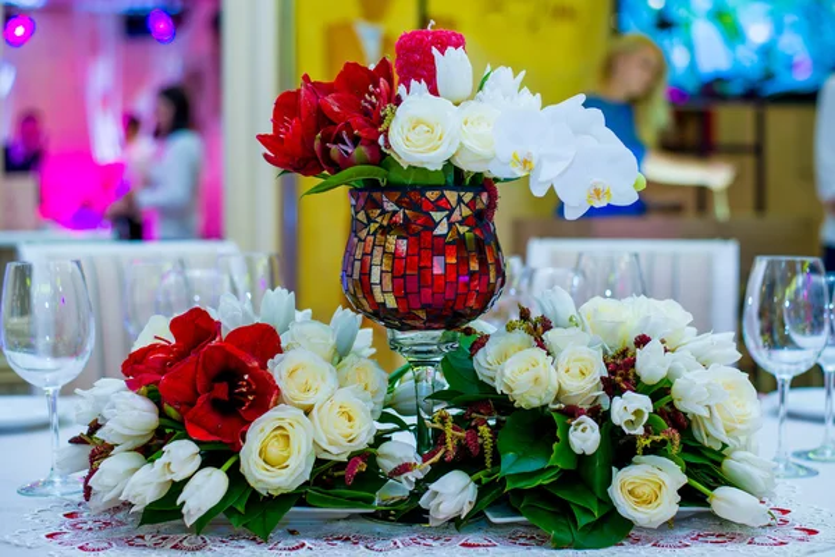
**Question:** Is the mosaic glass vase small enough across to fit a 0.7 ft opening?
**Answer:** yes

**Question:** Tell me the distance from the camera to the mosaic glass vase. Measure in feet.
**Answer:** 6 ft

**Question:** How big is the tall flower arrangement near (447, 130) along its longest side, in feet?
**Answer:** 1 ft

**Question:** What is the distance between the camera and the tall flower arrangement near (447, 130), in feet?
**Answer:** 6 ft

**Question:** How do the white flower cluster near (512, 137) and the wine glass near (786, 332) compare, which is closer to the camera?
**Answer:** the white flower cluster

